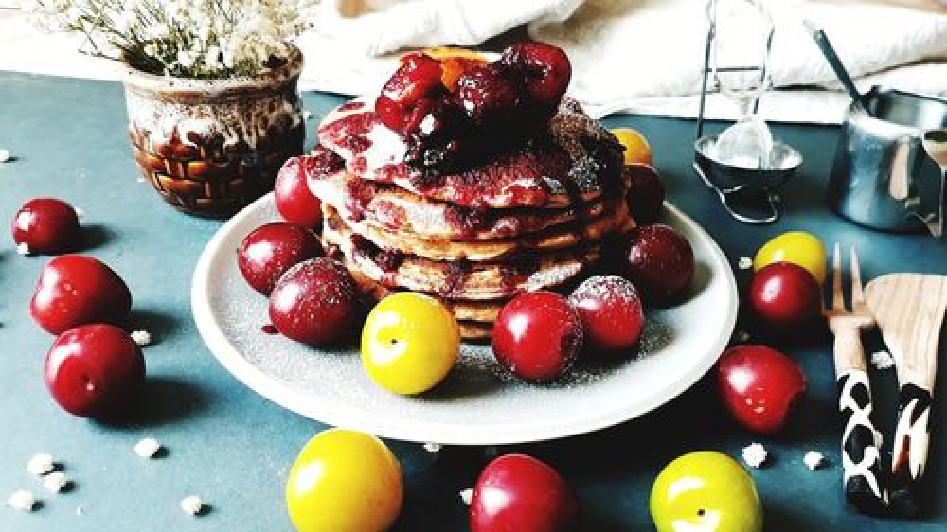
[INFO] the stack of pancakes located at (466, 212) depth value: 0.583 meters
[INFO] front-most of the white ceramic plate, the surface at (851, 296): the white ceramic plate
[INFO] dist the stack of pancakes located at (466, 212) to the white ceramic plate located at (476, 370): 0.064 meters
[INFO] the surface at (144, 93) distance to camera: 0.672 meters
